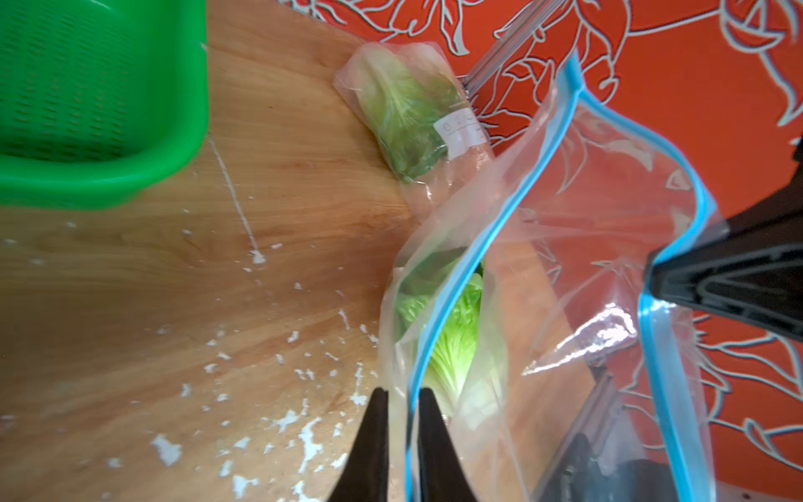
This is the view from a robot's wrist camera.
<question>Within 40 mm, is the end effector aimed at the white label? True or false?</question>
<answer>False</answer>
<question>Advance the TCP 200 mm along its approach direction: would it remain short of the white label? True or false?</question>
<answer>True</answer>
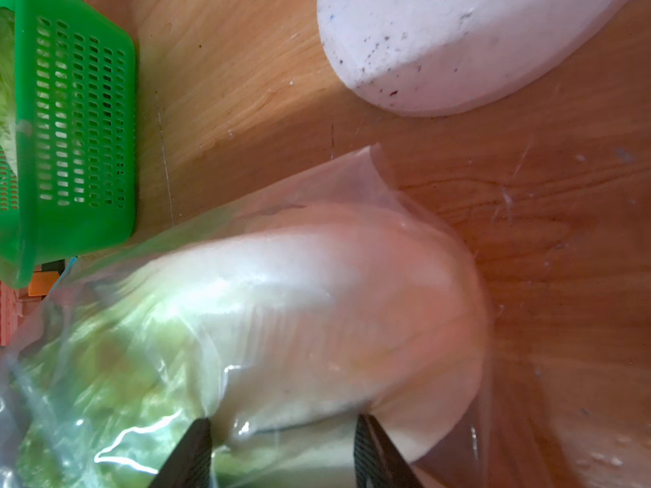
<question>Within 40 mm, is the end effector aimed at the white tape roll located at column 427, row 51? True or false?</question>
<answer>False</answer>
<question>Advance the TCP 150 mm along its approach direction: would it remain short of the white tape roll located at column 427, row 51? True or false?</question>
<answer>False</answer>
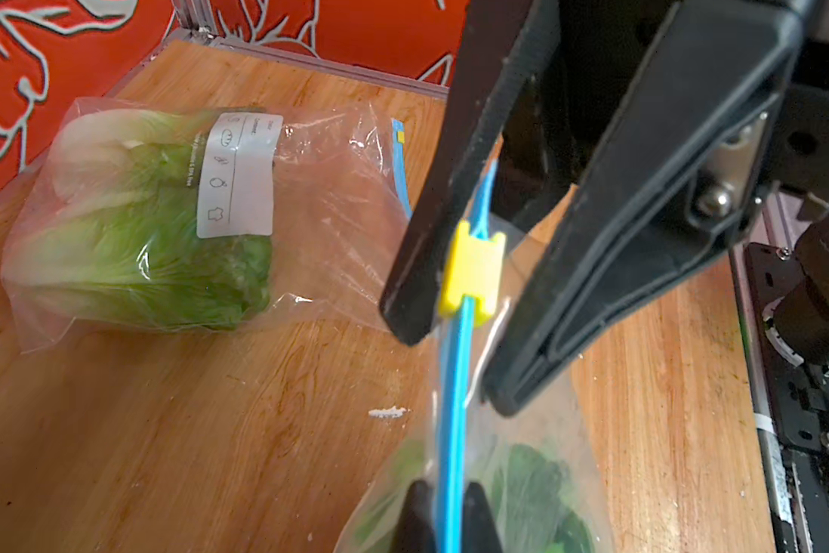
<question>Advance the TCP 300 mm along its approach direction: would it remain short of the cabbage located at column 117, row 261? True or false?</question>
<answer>False</answer>
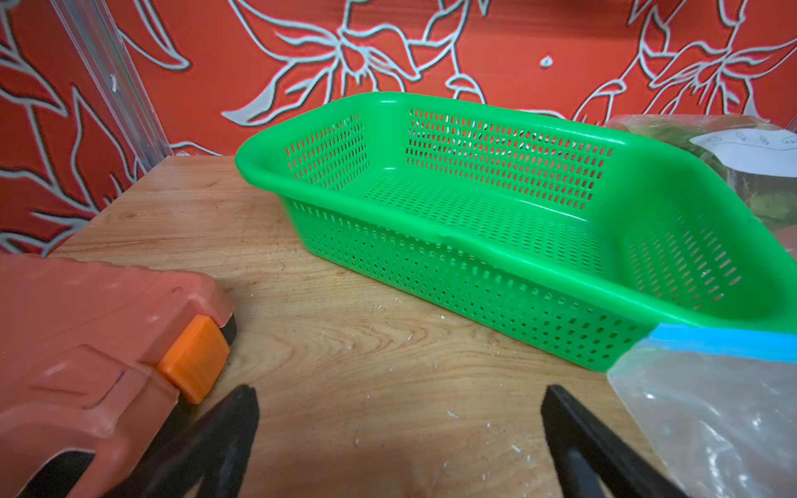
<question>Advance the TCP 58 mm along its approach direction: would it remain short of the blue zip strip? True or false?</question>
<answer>False</answer>
